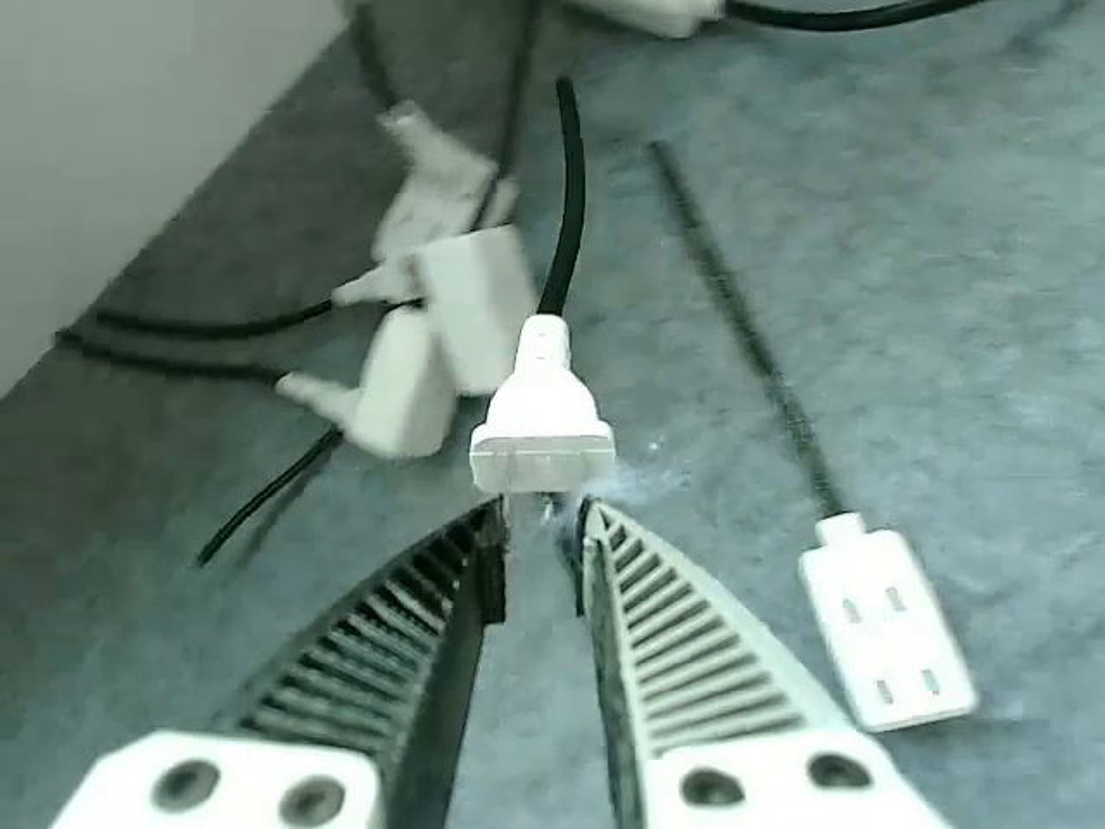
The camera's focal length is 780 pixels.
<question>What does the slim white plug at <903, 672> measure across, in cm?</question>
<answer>2.9</answer>
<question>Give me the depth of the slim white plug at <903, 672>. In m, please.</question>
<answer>0.198</answer>
